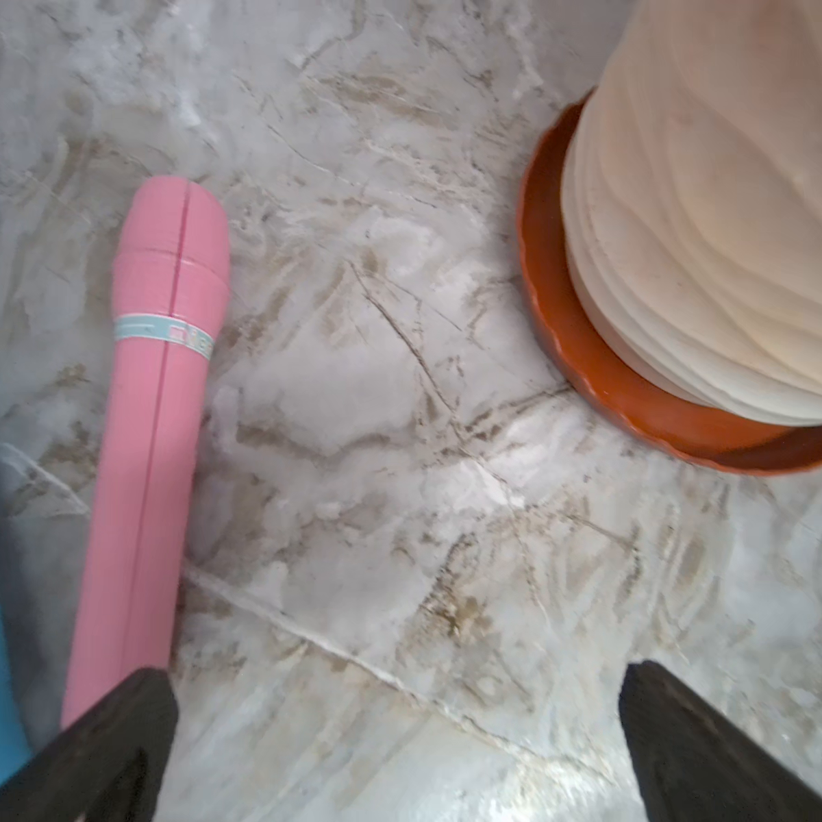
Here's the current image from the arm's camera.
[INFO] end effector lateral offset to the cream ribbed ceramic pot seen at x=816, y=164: 0.107 m right
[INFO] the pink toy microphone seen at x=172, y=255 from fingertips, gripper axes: 0.090 m left, 0.063 m up, 0.129 m forward
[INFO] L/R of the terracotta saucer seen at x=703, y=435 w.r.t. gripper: right
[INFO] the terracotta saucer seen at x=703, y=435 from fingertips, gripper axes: 0.154 m right, 0.020 m down, 0.144 m forward
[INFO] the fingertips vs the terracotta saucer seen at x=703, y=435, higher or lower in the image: lower
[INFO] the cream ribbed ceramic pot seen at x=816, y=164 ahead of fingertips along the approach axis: 0.072 m
